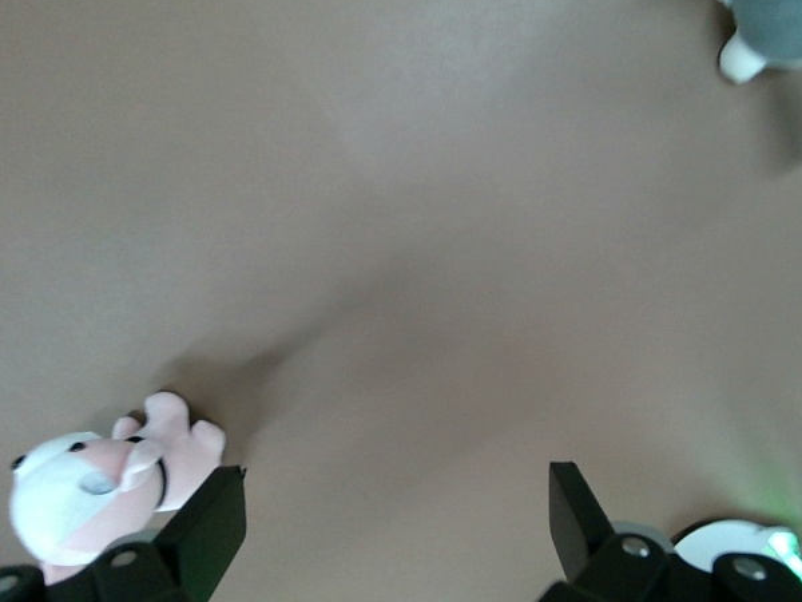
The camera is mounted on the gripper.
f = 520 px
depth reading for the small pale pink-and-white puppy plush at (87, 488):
0.41 m
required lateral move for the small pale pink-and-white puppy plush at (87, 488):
left
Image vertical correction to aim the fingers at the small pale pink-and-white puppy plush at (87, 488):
down
